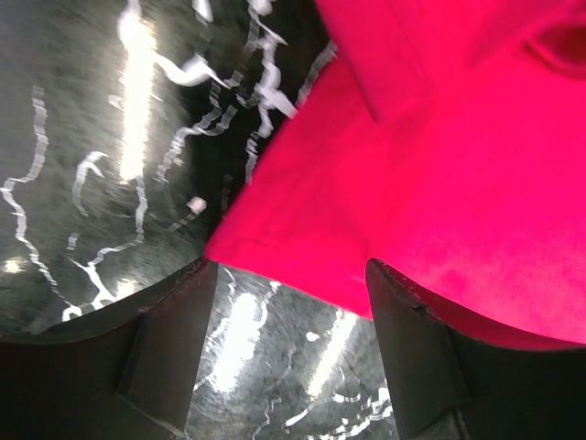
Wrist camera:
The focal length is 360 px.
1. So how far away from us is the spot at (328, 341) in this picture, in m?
0.184 m
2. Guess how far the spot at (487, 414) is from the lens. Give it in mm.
64 mm
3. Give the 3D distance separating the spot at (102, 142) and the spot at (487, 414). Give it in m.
0.132 m
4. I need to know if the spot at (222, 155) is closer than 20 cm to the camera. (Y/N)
Y
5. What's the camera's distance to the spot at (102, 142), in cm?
12.2 cm
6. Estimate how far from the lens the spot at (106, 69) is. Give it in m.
0.111 m
